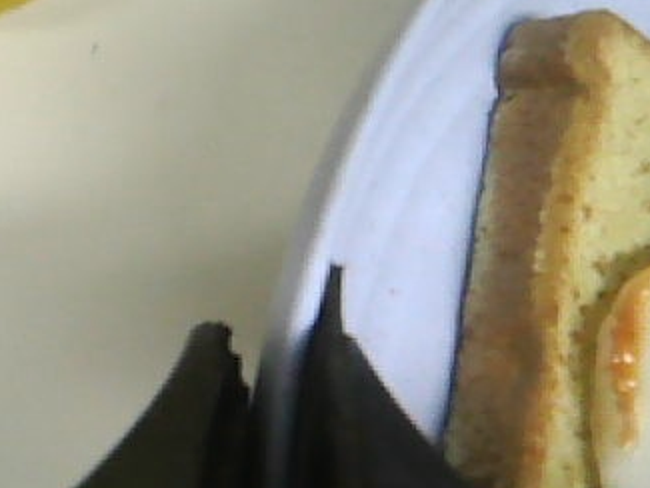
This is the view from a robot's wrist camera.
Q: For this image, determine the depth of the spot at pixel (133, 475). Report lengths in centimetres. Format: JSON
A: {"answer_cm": 8.6}
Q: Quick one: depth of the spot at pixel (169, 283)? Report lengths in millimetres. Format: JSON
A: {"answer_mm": 225}
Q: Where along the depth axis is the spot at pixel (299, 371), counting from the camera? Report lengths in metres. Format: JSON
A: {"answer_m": 0.118}
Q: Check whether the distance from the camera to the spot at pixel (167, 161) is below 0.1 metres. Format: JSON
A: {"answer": false}
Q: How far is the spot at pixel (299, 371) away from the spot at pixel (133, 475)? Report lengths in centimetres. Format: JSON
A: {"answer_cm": 3.5}
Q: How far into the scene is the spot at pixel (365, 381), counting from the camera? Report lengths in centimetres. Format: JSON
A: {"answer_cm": 10.7}
